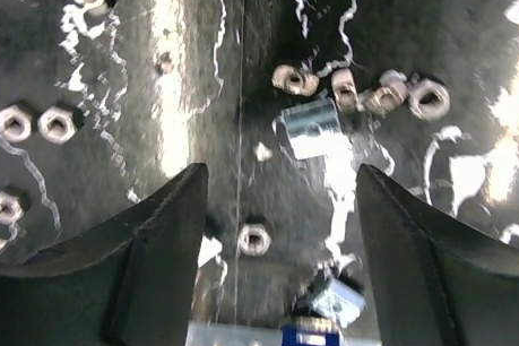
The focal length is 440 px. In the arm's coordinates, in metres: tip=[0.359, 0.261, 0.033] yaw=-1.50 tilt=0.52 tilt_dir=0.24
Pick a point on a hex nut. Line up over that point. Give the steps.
Hex nut: pixel (59, 127)
Going straight down, the gripper lands at: (287, 145)
Gap right in the image ≈ -0.092 m
Gap up in the image ≈ 0.007 m
Image right, in the arm's axes = (cos(yaw), sin(yaw)) = (cos(-1.50), sin(-1.50)) = (0.071, -0.997)
Image up, in the arm's axes = (-sin(yaw), cos(yaw)) = (0.997, 0.071)
Move = gap right · image right + gap up · image up = -0.092 · (0.071, -0.997) + 0.007 · (0.997, 0.071) = (0.000, 0.092) m
Goal = tip + move = (0.359, 0.261) + (0.000, 0.092) = (0.359, 0.353) m
Length of the move = √(0.000² + 0.092²) = 0.092 m
Lined up already (within 0.02 m)? 0.092 ≥ 0.02, so no
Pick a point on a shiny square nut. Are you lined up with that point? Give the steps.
Shiny square nut: pixel (6, 208)
Going straight down, the gripper lands at: (287, 145)
Gap right in the image ≈ -0.126 m
Gap up in the image ≈ -0.034 m
Image right, in the arm's axes = (cos(yaw), sin(yaw)) = (cos(-1.50), sin(-1.50)) = (0.071, -0.997)
Image up, in the arm's axes = (-sin(yaw), cos(yaw)) = (0.997, 0.071)
Move = gap right · image right + gap up · image up = -0.126 · (0.071, -0.997) + (-0.034) · (0.997, 0.071) = (-0.043, 0.123) m
Goal = tip + move = (0.359, 0.261) + (-0.043, 0.123) = (0.316, 0.384) m
Length of the move = √((-0.043)² + 0.123²) = 0.130 m
Lined up (within 0.02 m)? 0.130 ≥ 0.02, so no
